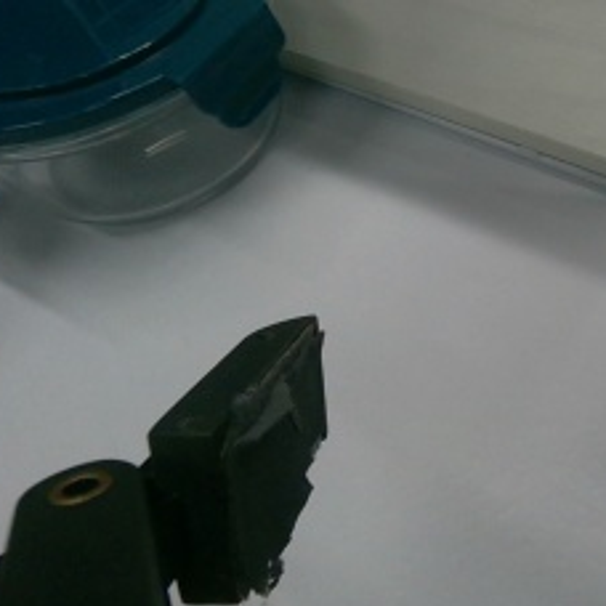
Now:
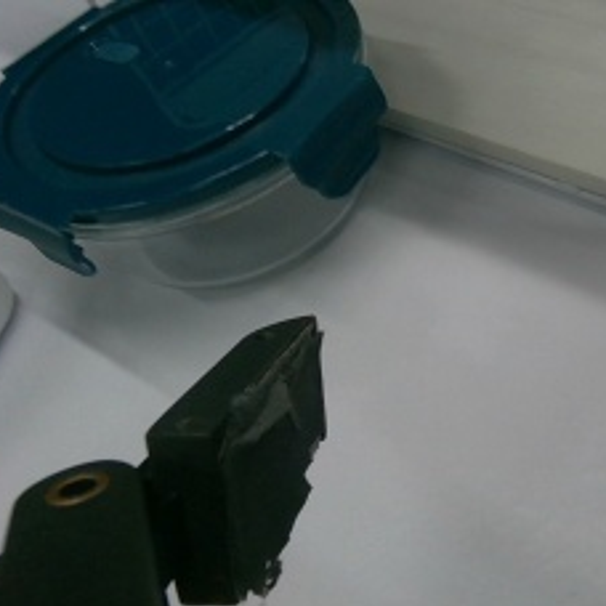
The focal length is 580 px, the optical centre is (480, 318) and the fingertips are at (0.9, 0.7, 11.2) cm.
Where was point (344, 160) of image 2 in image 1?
[241, 90]
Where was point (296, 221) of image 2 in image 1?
[202, 159]
